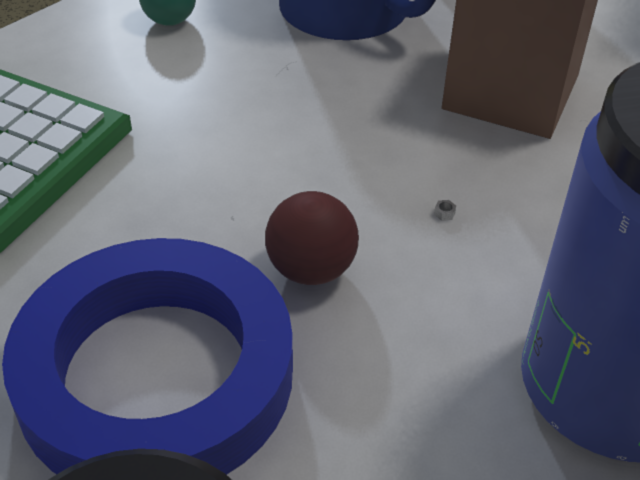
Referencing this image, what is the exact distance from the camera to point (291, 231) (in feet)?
1.30

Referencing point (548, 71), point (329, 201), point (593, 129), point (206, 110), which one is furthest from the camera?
point (206, 110)

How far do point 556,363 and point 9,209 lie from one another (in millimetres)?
262

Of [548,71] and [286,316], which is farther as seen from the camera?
[548,71]

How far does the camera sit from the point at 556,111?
489mm

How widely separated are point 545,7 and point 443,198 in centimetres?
10.7

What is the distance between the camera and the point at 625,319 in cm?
30.5

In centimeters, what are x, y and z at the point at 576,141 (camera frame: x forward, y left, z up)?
(50.2, -14.1, 5.4)

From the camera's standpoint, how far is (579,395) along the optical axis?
34.2 cm

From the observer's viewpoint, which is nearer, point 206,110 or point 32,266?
point 32,266

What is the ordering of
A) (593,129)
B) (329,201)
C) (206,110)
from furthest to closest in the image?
(206,110), (329,201), (593,129)

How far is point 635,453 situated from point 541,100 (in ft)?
0.68

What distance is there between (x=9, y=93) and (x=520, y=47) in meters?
0.28

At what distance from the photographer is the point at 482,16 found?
0.47 metres

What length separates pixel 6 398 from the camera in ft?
1.24

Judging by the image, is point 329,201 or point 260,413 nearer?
point 260,413

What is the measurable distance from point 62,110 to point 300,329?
187 millimetres

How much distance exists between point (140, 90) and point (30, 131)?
0.255 feet

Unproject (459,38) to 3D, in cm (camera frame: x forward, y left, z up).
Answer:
(48.4, -7.4, 10.7)

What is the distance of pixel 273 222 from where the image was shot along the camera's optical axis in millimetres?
405

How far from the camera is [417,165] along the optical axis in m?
0.49

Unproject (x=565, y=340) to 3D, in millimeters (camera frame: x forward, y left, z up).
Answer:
(335, -90, -37)

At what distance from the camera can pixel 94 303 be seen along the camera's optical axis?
0.39 meters
